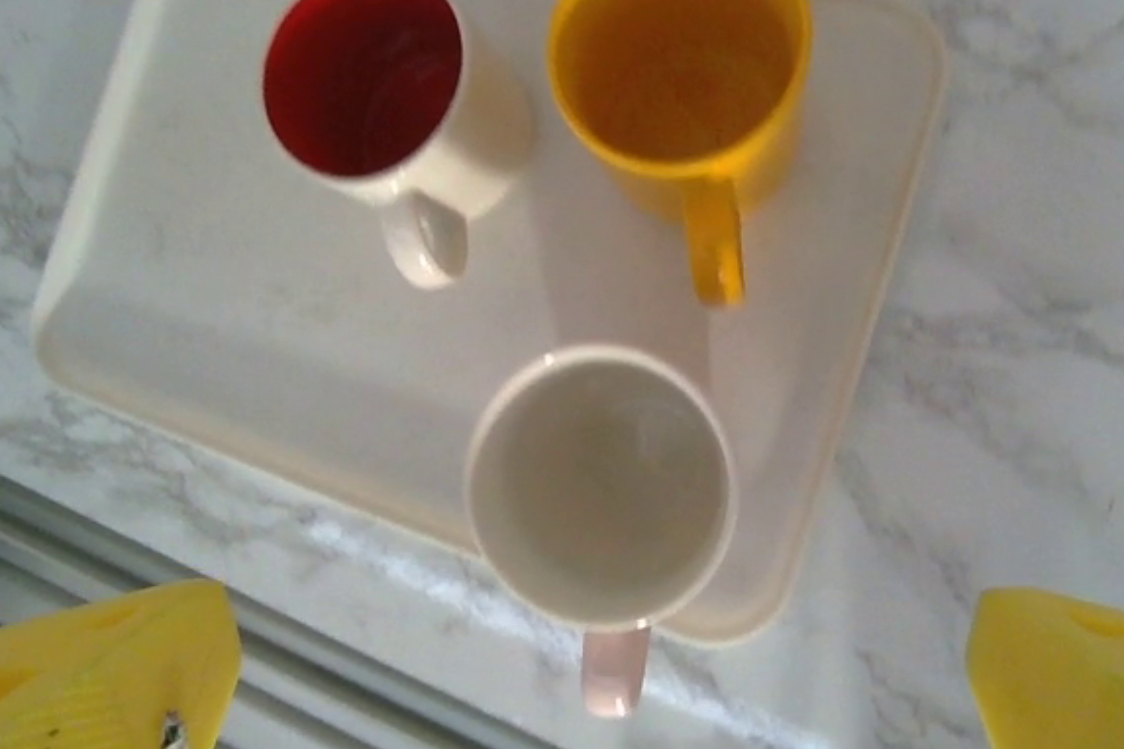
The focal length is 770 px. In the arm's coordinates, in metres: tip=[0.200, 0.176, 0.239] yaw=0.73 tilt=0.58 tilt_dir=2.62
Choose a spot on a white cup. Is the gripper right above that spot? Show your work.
White cup: pixel (601, 461)
Going straight down, the gripper lands at: (717, 478)
Offset right in the image: about -0.044 m
Offset up in the image: about 0.007 m
Image right, in the arm's axes = (cos(yaw), sin(yaw)) = (cos(0.73), sin(0.73)) = (0.745, 0.667)
Image up, in the arm's axes = (-sin(yaw), cos(yaw)) = (-0.667, 0.745)
Move = offset right * image right + offset up * image up = -0.044 * (0.745, 0.667) + 0.007 * (-0.667, 0.745) = (-0.037, -0.024) m
New position = tip + move = (0.200, 0.176) + (-0.037, -0.024) = (0.163, 0.152) m
Length of the move = sqrt((-0.037)^2 + (-0.024)^2) = 0.044 m
Lined up (within 0.02 m)? 0.044 >= 0.02, so no
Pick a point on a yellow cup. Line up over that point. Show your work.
Yellow cup: pixel (683, 20)
Going straight down, the gripper lands at: (717, 478)
Offset right in the image: about -0.007 m
Offset up in the image: about 0.174 m
Image right, in the arm's axes = (cos(yaw), sin(yaw)) = (cos(0.73), sin(0.73)) = (0.745, 0.667)
Image up, in the arm's axes = (-sin(yaw), cos(yaw)) = (-0.667, 0.745)
Move = offset right * image right + offset up * image up = -0.007 * (0.745, 0.667) + 0.174 * (-0.667, 0.745) = (-0.121, 0.125) m
New position = tip + move = (0.200, 0.176) + (-0.121, 0.125) = (0.079, 0.301) m
Length of the move = sqrt((-0.121)^2 + 0.125^2) = 0.174 m
Already lined up (within 0.02 m)? 0.174 >= 0.02, so no
